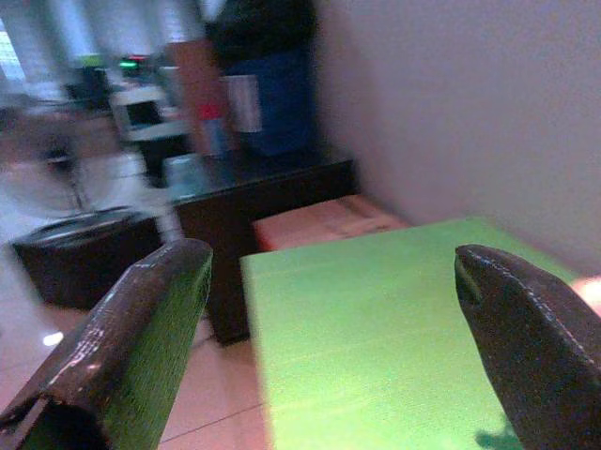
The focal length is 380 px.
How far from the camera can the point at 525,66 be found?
54.0 centimetres

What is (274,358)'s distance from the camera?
45.1 cm

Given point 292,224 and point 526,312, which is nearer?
point 526,312

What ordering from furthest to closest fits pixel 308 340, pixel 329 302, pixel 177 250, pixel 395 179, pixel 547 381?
pixel 395 179
pixel 329 302
pixel 308 340
pixel 177 250
pixel 547 381

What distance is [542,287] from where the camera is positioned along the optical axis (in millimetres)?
75

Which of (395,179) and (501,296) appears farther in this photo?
(395,179)

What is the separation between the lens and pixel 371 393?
1.304 feet

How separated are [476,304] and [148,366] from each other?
0.073 m

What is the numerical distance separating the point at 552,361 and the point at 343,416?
350mm

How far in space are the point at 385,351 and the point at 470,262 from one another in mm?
382

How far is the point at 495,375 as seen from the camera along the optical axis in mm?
83

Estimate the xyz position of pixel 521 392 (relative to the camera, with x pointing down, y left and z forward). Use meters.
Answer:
(0.032, -0.043, 0.074)

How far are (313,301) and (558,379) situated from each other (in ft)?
1.583

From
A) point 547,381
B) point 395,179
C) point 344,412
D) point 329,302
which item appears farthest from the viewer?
point 395,179

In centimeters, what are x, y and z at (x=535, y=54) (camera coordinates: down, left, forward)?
(-23.8, -32.3, 52.2)

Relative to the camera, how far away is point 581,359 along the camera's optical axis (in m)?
0.061

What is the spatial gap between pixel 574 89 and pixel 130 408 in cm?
60.6

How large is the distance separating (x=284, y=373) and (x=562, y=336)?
15.71 inches

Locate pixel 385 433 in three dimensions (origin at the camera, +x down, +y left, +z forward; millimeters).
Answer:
(194, -78, 356)

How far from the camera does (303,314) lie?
0.518 meters

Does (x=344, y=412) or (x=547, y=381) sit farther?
(x=344, y=412)

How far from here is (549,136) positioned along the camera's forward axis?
53.6 centimetres

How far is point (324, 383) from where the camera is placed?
41.3cm
